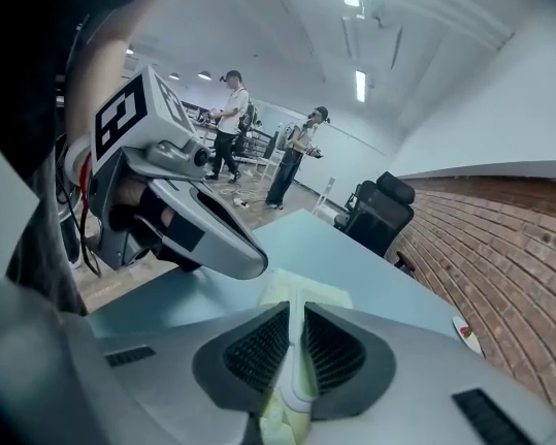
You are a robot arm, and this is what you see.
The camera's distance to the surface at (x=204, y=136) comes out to 298 centimeters.
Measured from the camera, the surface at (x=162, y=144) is 11 centimeters away.
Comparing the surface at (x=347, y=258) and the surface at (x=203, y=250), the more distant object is the surface at (x=347, y=258).
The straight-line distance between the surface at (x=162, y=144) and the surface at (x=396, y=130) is 511 centimeters.
